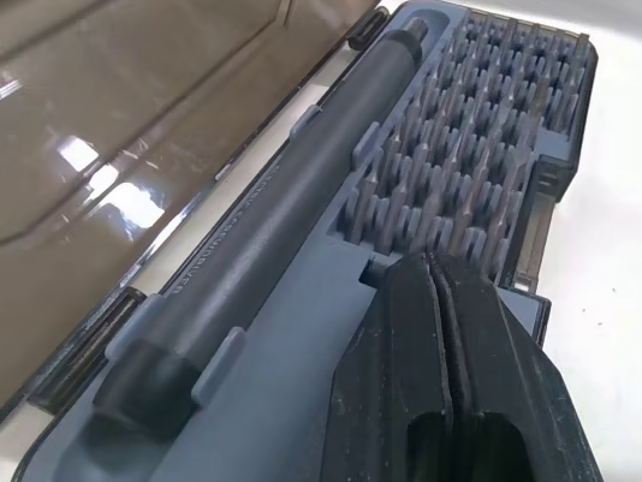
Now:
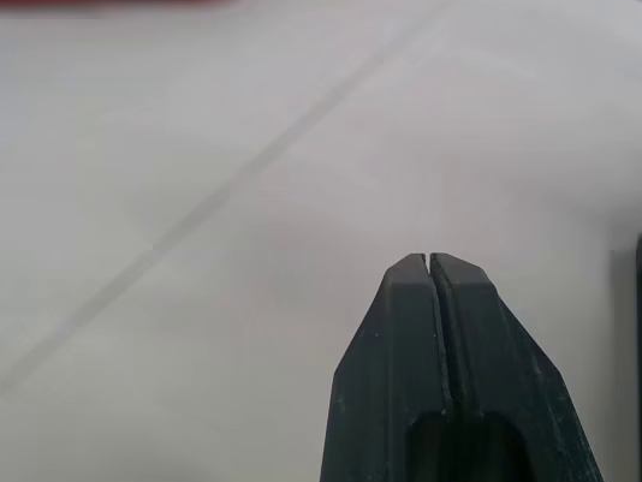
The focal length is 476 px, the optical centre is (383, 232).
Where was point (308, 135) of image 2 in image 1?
out of view
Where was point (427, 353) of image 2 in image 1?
on the gripper
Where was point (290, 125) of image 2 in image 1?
out of view
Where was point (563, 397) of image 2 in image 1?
on the gripper
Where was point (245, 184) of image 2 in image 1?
out of view
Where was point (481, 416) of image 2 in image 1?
on the gripper
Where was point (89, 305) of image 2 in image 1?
out of view
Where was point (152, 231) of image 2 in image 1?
out of view
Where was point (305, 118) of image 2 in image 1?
out of view
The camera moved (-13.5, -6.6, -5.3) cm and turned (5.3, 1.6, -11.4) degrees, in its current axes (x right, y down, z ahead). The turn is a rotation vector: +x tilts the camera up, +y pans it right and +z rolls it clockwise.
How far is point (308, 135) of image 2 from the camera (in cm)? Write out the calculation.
Same point in image 1: out of view, so can't triangulate
Depth ≈ 27.0 cm
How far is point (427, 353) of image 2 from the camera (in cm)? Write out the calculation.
Same point in image 1: it moves with the camera, so can't triangulate
Depth ≈ 6.4 cm
